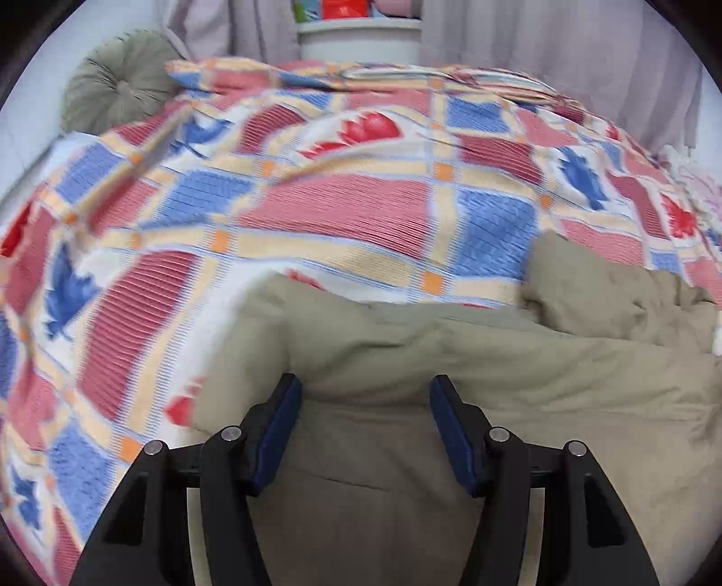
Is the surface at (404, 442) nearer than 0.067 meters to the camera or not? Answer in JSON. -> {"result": false}
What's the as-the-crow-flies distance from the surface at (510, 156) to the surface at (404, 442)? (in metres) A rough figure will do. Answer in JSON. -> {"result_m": 0.28}
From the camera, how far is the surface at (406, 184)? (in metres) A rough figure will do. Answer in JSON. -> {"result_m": 0.23}
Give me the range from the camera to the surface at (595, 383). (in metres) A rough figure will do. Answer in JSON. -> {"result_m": 0.10}
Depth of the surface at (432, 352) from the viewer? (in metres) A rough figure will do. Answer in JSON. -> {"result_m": 0.12}
